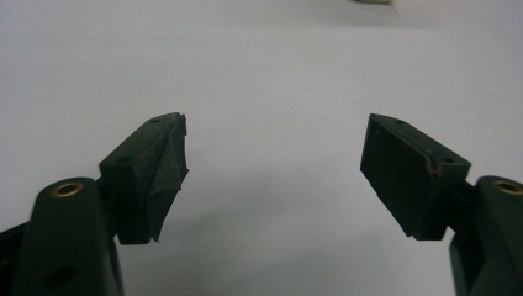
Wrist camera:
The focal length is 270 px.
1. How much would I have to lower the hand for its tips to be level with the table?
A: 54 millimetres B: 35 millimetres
B
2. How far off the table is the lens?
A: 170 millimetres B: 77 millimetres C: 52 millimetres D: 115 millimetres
D
